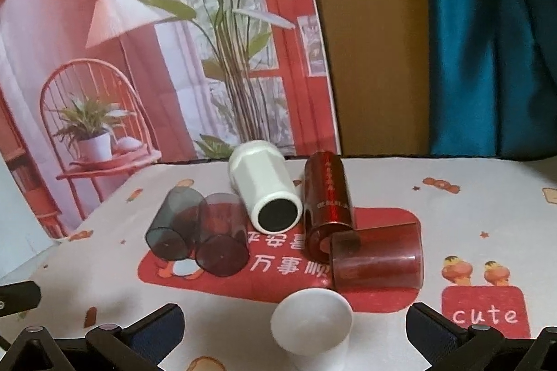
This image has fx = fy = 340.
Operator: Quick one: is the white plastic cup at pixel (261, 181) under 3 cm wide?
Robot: No
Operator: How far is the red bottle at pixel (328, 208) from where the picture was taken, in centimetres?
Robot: 38.4 cm
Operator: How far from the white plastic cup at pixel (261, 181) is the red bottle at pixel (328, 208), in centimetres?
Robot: 10.0 cm
